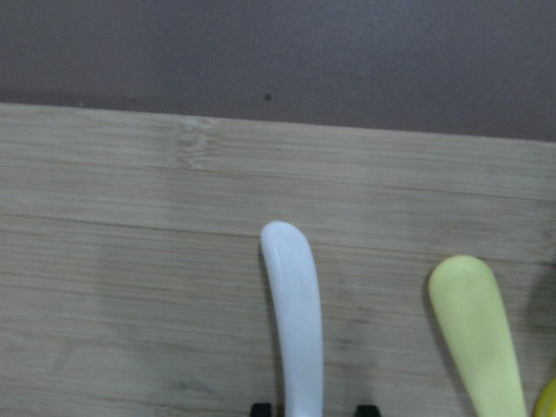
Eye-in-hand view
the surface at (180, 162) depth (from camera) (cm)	14.2
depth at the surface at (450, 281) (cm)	13.7
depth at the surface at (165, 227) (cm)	14.4
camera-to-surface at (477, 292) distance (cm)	13.6
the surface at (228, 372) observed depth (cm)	14.6
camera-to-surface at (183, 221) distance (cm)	14.3
